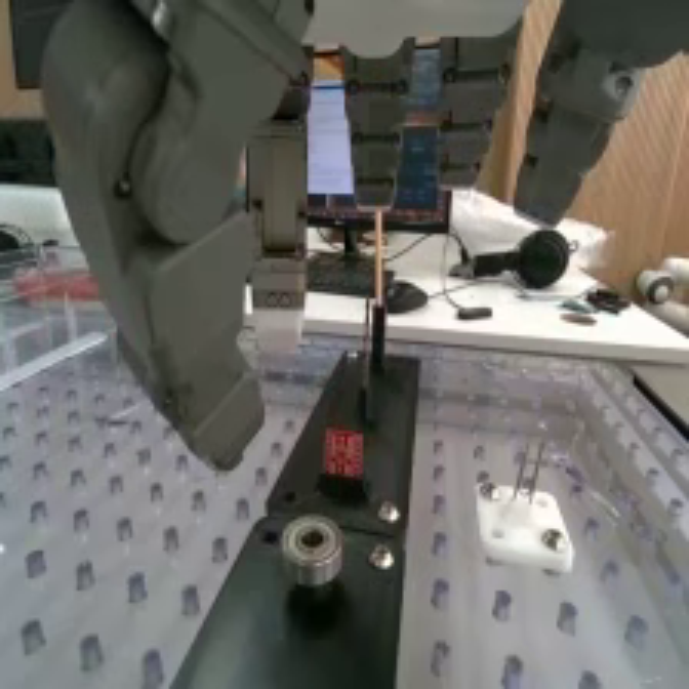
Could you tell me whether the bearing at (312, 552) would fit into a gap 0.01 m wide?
no

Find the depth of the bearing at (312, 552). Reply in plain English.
Around 0.154 m.

